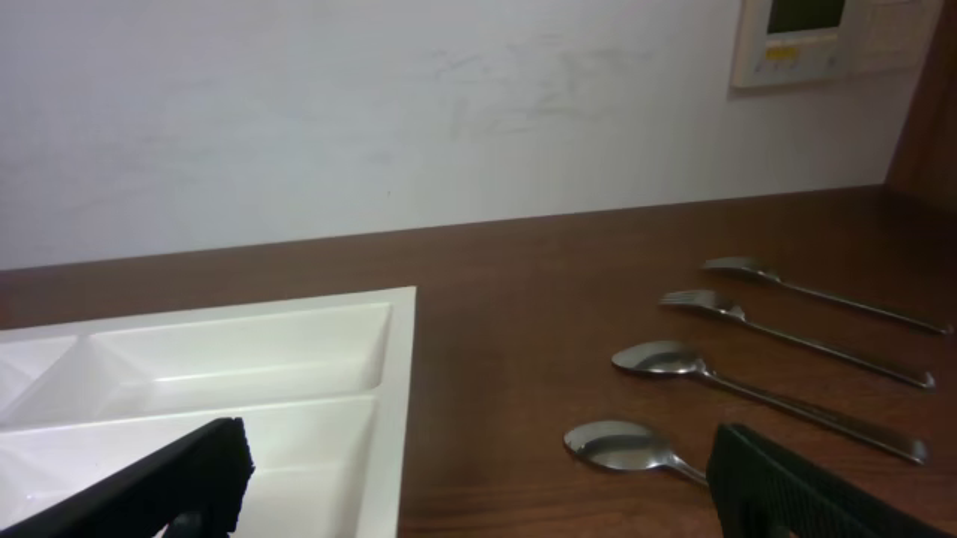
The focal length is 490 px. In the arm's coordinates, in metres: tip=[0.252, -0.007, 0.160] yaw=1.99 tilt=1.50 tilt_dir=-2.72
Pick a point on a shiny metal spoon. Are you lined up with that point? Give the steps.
Shiny metal spoon: pixel (619, 446)
Where the gripper would land if lowered straight down: below the picture
Offset right in the picture ≈ 0.076 m
Offset up in the picture ≈ 0.149 m
Picture right, in the arm's axes = (cos(yaw), sin(yaw)) = (cos(1.99), sin(1.99)) = (-0.407, 0.913)
Picture up, in the arm's axes = (-sin(yaw), cos(yaw)) = (-0.913, -0.407)
Move = offset right × picture right + offset up × picture up = 0.076 × (-0.407, 0.913) + 0.149 × (-0.913, -0.407) = (-0.167, 0.009) m
Goal = tip + move = (0.252, -0.007) + (-0.167, 0.009) = (0.085, 0.002) m
Length of the move = √((-0.167)² + 0.009²) = 0.167 m
Lined up (within 0.02 m)? 0.167 ≥ 0.02, so no
